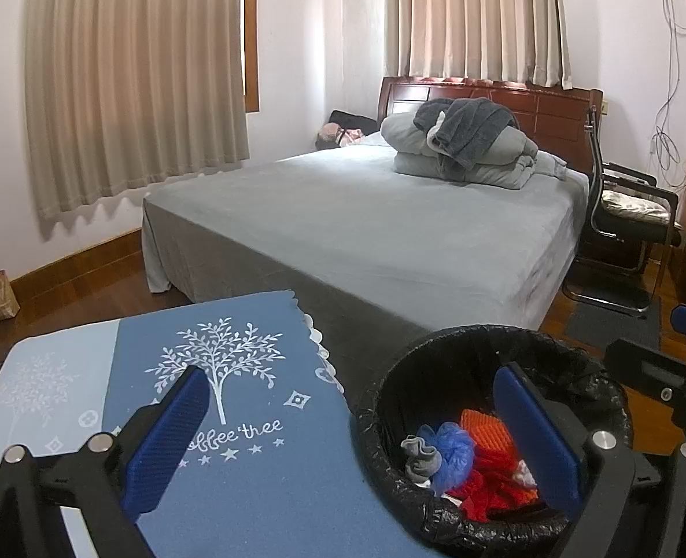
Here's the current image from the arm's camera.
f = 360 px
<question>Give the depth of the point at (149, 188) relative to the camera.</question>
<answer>Approximately 1.97m.</answer>
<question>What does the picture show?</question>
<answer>A bedroom with a grey-covered bed, a black chair, a blue tree-print cloth and a black-lined bin holding colourful items, seen past gripper jaws.</answer>
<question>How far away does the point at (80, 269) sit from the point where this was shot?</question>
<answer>Approximately 1.76m.</answer>
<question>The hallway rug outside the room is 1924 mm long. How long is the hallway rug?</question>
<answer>1924 mm</answer>
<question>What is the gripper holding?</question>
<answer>Nothing.</answer>
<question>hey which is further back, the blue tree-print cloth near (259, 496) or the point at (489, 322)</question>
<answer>The point at (489, 322).</answer>
